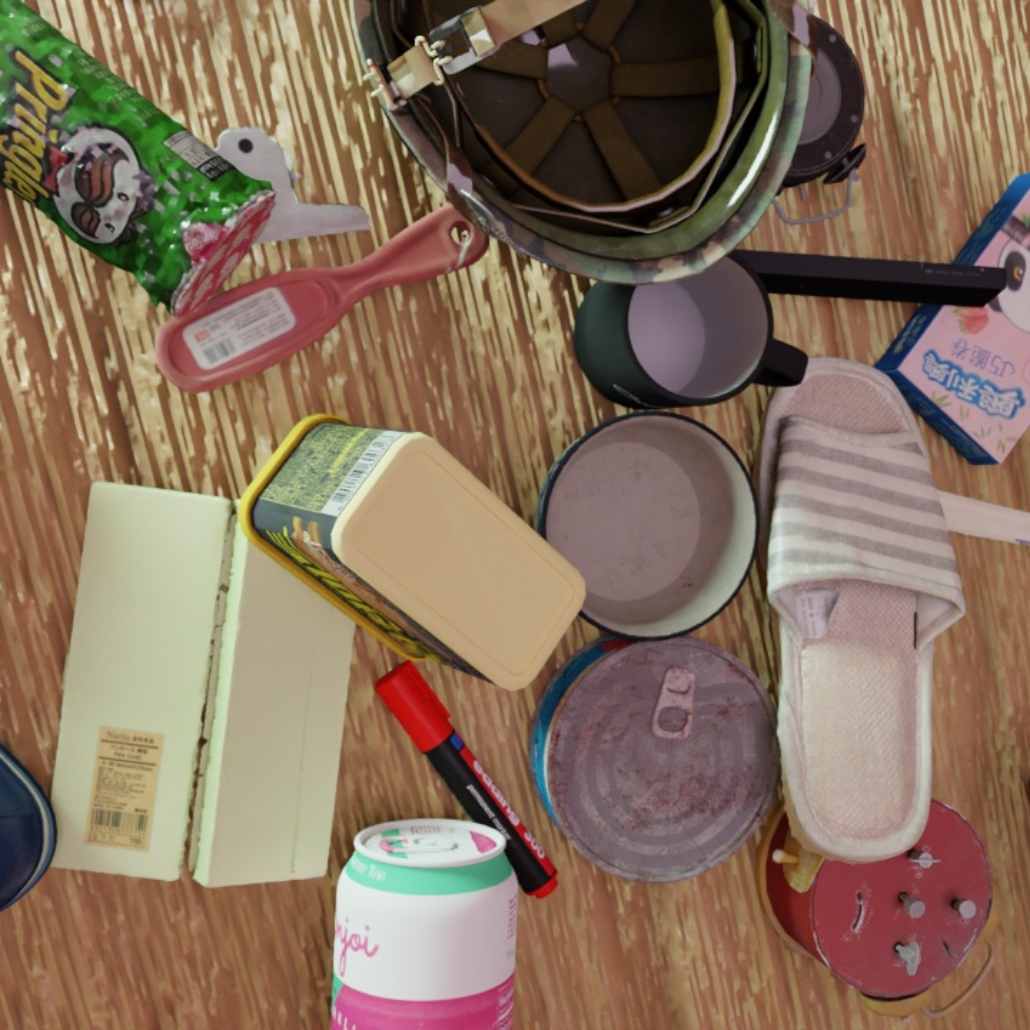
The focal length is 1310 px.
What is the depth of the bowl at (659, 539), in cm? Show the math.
Edges: (646, 411), (646, 639)
Actual size ≈ 11.8 cm
Apparent size = 639 − 411 = 228 px
Distance = focal length × actual size ÷ apparent size = 1310 × 11.8 ÷ 228 = 67.8 cm
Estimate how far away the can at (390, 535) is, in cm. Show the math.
Edges: (282, 441), (554, 651)
Actual size ≈ 15.9 cm
Apparent size = √((554 − 282)² + (651 − 441)²) = 344 px
Distance = focal length × actual size ÷ apparent size = 1310 × 15.9 ÷ 344 = 60.5 cm
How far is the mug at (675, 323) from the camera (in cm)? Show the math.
Edges: (576, 358), (772, 320)
Actual size ≈ 10.2 cm
Apparent size = √((772 − 576)² + (358 − 320)²) = 200 px
Distance = focal length × actual size ÷ apparent size = 1310 × 10.2 ÷ 200 = 66.8 cm
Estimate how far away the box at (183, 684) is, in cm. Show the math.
Edges: (201, 495), (201, 886)
Actual size ≈ 18.8 cm
Apparent size = 886 − 495 = 391 px
Distance = focal length × actual size ÷ apparent size = 1310 × 18.8 ÷ 391 = 63.0 cm
